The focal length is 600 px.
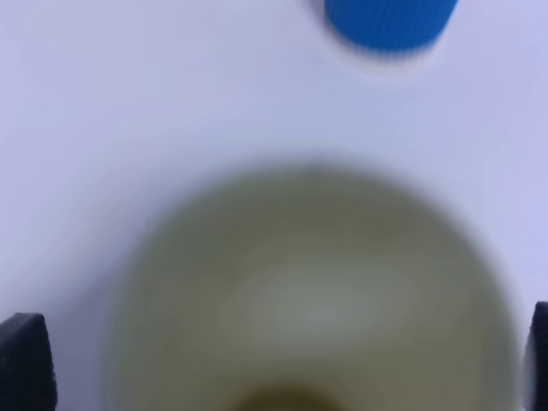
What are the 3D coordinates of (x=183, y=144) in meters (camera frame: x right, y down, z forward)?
(-0.036, -0.024, 0.240)

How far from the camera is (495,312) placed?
0.666 feet

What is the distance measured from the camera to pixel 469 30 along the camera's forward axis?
0.28 meters

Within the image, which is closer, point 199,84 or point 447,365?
point 447,365

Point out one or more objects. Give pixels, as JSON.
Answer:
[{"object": "blue cup", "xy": [393, 8]}]

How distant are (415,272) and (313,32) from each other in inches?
4.94

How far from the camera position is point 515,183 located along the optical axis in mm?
232

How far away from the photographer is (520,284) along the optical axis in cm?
20.8

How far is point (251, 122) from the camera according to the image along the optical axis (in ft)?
0.81

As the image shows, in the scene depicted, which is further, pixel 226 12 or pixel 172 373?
pixel 226 12

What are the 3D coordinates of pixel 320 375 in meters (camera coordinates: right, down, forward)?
(0.015, 0.055, 0.193)

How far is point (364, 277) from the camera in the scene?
0.702ft

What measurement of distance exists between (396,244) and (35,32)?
186 mm

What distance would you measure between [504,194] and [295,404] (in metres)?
0.11

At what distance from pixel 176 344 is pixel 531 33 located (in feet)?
0.70

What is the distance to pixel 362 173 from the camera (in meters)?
0.23

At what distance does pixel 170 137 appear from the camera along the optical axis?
24.2 cm
